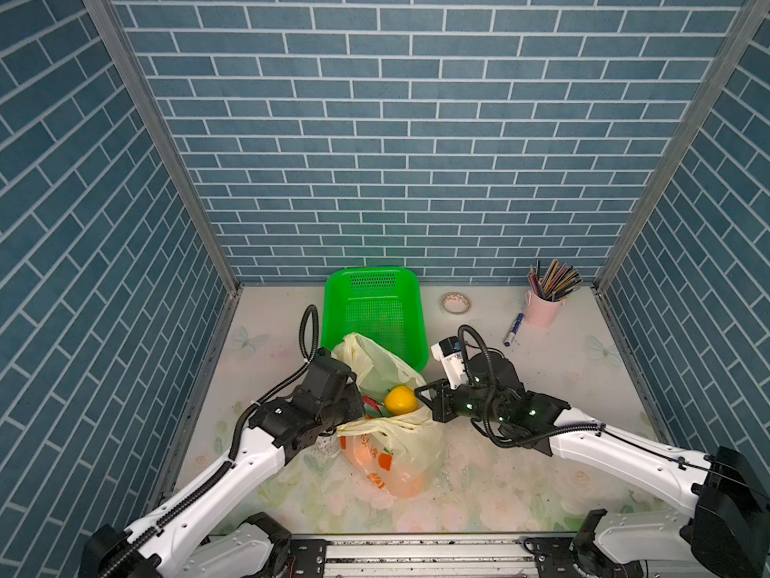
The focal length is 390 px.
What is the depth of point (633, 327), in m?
1.125
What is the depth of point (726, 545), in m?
0.416
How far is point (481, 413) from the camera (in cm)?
65.1
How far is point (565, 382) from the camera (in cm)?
101.6
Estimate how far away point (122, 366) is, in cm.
78.1
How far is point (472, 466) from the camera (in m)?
0.875
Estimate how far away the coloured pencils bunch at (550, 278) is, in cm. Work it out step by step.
Actual size ~ 12.0 cm
Edge pixels: (534, 294), (566, 263)
Size in pixels = sqrt((566 - 534)**2 + (294 - 263)**2) = 45 px
Depth = focal length * actual size / size in pixels = 390 * 12.0 / 45 = 104.0 cm
